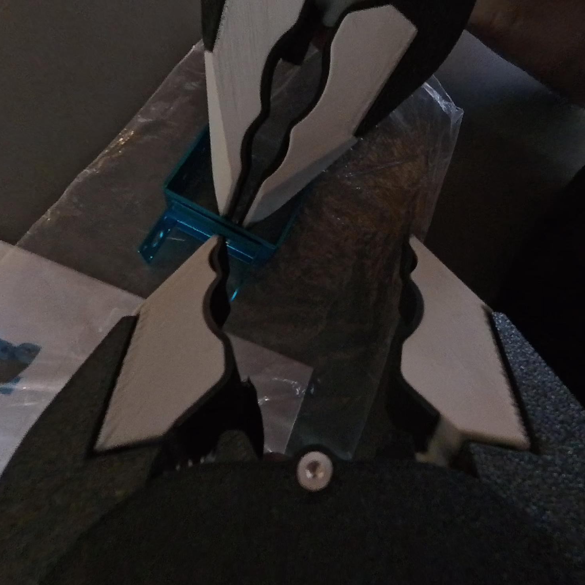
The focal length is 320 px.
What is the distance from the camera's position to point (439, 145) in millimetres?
214

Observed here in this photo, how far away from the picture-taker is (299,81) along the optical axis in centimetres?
19.2

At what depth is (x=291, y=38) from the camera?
0.354ft

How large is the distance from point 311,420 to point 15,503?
0.393 ft

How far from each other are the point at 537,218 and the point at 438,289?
0.679ft

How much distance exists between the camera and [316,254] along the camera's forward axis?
177 millimetres

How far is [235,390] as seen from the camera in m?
0.08

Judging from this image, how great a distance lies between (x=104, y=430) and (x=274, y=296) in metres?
0.11

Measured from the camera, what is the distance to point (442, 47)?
102mm

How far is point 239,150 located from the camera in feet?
0.40

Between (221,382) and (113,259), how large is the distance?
107 millimetres

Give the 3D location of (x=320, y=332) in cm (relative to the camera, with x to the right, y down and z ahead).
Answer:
(1.7, 2.0, 17.0)

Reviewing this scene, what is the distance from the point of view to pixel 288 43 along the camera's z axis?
4.39 inches

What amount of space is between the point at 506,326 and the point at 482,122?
23.0 cm

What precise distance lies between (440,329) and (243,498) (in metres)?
0.06

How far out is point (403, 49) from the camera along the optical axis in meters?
0.10

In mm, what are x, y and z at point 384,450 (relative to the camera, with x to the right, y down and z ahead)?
(48, 79, 166)

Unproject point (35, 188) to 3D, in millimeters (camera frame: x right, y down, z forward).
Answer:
(-112, -47, 148)
